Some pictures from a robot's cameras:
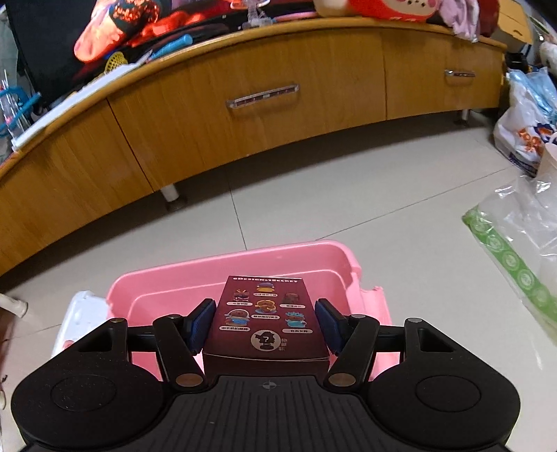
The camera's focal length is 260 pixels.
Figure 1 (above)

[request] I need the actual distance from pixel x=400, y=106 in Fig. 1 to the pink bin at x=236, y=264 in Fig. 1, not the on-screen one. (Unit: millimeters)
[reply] ~520 millimeters
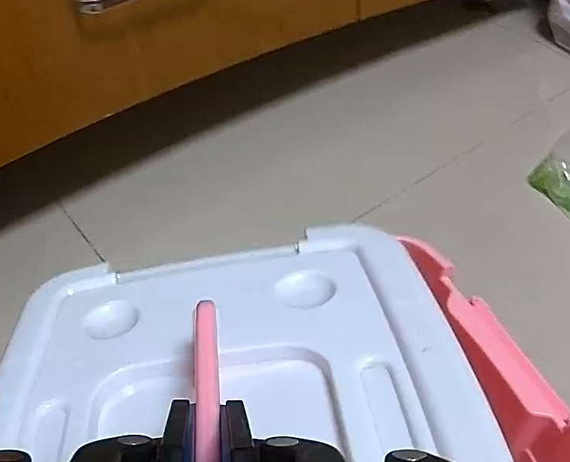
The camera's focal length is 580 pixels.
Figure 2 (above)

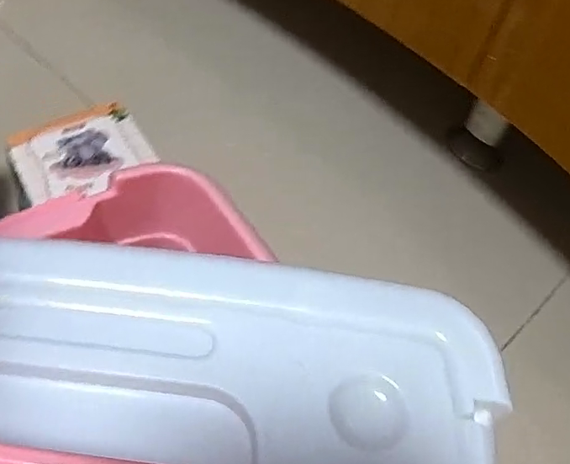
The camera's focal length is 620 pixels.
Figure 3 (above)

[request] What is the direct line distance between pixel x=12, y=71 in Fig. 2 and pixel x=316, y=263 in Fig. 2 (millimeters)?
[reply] ~354 millimeters
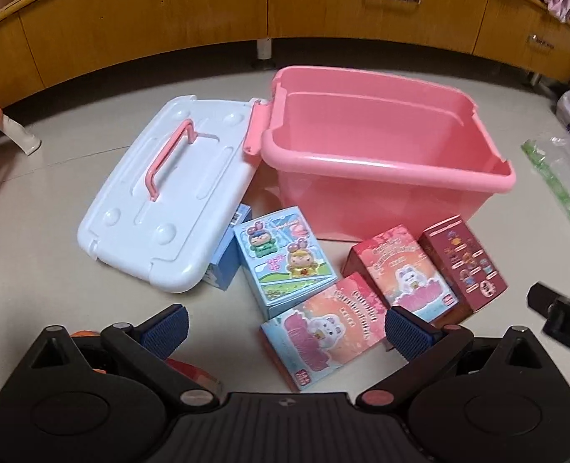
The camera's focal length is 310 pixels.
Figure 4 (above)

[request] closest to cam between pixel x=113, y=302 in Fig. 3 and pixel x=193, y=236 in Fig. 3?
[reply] pixel x=113, y=302 in Fig. 3
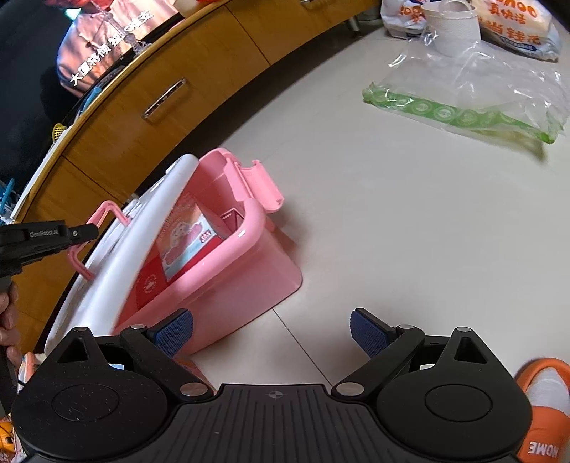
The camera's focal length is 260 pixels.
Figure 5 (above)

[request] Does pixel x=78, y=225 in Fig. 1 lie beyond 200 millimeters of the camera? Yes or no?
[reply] yes
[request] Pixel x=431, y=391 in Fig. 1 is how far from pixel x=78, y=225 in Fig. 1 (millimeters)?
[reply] ~646 millimeters
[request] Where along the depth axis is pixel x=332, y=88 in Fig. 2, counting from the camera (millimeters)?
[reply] ~770 millimeters
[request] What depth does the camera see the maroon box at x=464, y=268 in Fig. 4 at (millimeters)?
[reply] ~290 millimeters
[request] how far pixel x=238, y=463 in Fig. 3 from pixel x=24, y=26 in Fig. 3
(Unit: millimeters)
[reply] ~570 millimeters
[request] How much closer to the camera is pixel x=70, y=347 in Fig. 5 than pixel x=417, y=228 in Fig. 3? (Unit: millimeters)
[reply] 438 millimeters
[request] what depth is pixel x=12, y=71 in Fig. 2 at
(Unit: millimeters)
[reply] ~429 millimeters
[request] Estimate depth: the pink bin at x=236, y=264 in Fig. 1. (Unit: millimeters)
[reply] ~265 millimeters
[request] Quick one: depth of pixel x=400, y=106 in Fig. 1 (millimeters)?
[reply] ~477 millimeters
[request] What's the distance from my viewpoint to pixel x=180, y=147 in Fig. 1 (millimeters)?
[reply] ~442 millimeters
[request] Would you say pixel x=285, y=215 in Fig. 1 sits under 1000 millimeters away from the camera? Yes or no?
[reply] yes
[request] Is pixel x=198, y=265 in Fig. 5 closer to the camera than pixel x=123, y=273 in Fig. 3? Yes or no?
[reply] no
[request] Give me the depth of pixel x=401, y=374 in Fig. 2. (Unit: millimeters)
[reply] ~167 millimeters
